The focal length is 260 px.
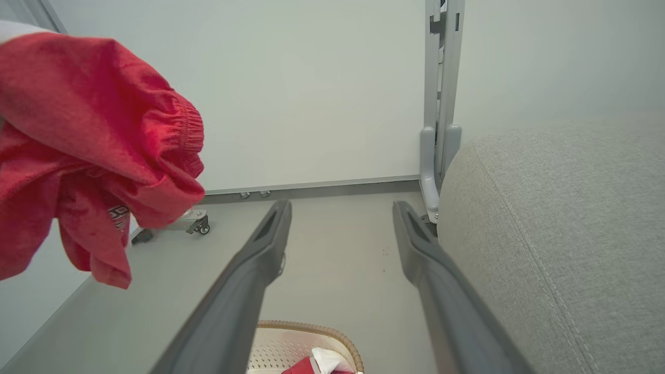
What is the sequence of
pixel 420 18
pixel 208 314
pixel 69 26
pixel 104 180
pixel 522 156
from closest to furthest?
pixel 208 314 → pixel 104 180 → pixel 522 156 → pixel 420 18 → pixel 69 26

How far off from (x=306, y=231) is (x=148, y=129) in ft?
2.231

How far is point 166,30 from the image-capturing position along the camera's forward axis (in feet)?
2.132

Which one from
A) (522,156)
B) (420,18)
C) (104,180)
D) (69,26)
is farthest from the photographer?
(69,26)

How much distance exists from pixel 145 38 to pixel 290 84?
0.417 meters

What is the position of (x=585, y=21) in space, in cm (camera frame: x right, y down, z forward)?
(56.1, -41.2, 52.3)

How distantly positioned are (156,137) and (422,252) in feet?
0.630

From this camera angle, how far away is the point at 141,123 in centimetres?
17.6

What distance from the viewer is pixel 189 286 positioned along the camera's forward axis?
0.743 metres

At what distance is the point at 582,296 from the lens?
203mm

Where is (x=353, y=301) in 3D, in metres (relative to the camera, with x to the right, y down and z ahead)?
(0.045, 0.235, 0.619)

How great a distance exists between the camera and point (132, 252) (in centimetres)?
90.4

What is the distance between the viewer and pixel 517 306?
0.244m

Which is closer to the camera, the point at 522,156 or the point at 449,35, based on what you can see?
the point at 522,156

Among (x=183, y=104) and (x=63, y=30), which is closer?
(x=183, y=104)

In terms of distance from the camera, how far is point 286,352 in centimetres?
48.3

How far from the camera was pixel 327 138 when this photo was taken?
791 millimetres

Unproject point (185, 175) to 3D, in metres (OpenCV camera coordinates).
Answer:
(-0.117, -0.024, 0.197)

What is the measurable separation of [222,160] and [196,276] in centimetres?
40.0

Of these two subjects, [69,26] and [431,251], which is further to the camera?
[69,26]

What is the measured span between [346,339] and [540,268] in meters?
0.281

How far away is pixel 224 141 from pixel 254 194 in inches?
11.06

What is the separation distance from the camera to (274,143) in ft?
2.701
